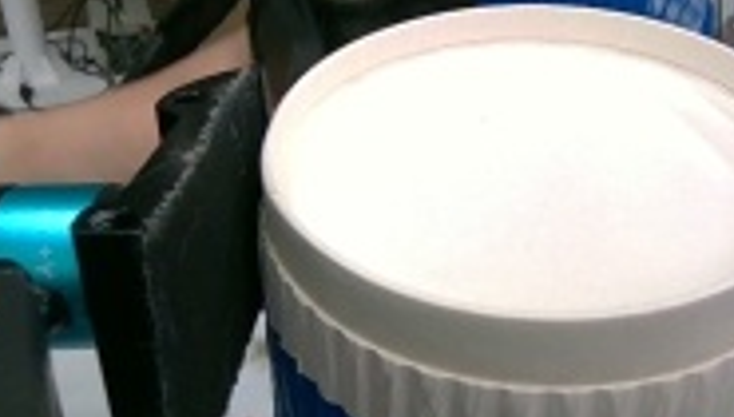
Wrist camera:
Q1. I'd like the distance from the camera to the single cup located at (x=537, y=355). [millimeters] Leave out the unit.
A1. 72

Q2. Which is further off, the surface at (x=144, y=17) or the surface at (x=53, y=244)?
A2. surface at (x=144, y=17)

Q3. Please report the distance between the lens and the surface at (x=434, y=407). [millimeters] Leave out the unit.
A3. 76

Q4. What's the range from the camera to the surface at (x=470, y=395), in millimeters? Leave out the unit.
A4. 74

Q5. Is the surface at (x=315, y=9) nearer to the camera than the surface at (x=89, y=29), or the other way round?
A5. surface at (x=315, y=9)

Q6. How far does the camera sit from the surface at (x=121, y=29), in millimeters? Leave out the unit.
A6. 2305

